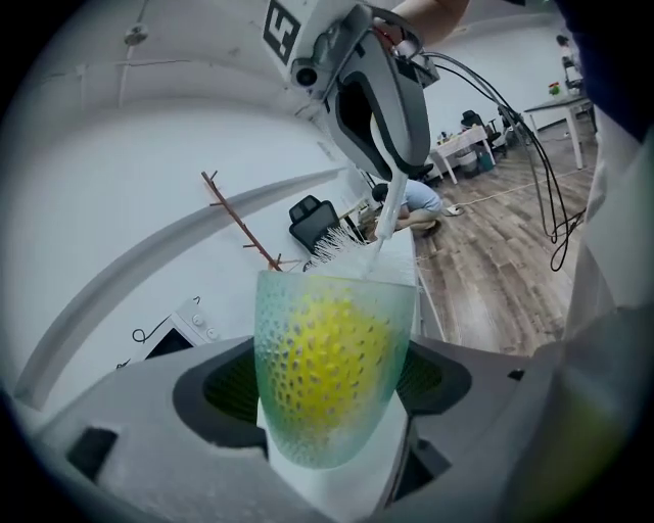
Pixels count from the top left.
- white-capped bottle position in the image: White-capped bottle not found.
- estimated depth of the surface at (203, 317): 46 cm.
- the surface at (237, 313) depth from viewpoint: 96 cm.
